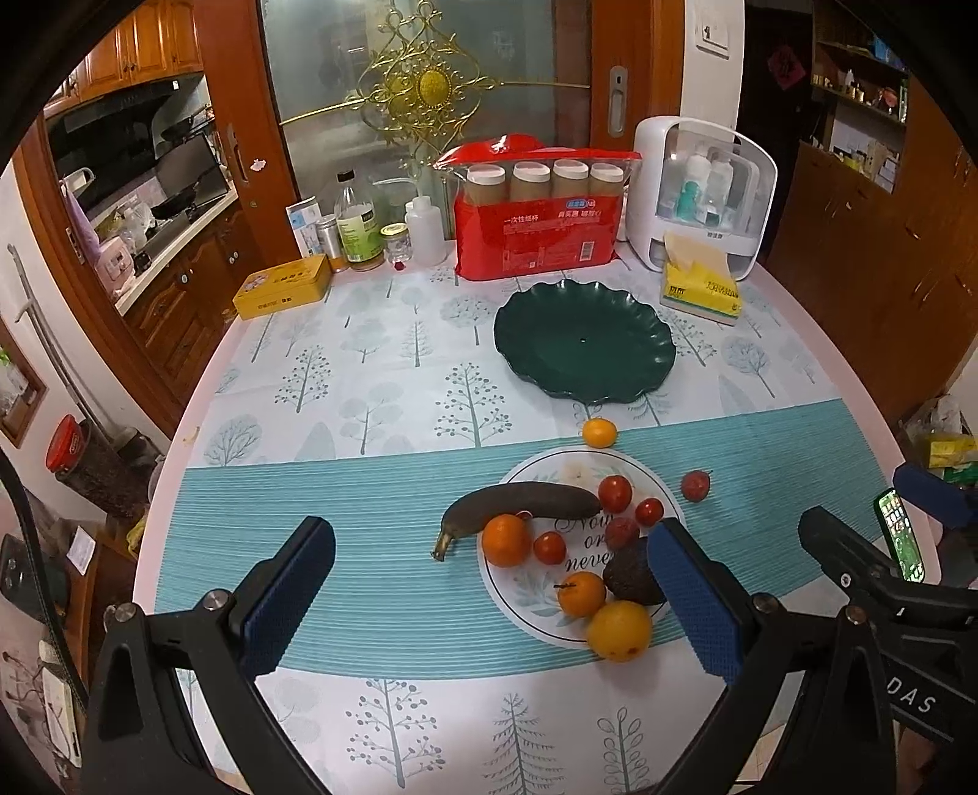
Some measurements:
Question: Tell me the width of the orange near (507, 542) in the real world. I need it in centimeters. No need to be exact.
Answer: ~4 cm

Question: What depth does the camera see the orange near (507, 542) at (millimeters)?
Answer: ~292 mm

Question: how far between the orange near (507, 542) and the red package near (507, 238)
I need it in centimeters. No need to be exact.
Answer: ~44 cm

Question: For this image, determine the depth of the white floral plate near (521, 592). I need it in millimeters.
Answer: ~299 mm

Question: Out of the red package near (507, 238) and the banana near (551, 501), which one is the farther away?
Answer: The red package

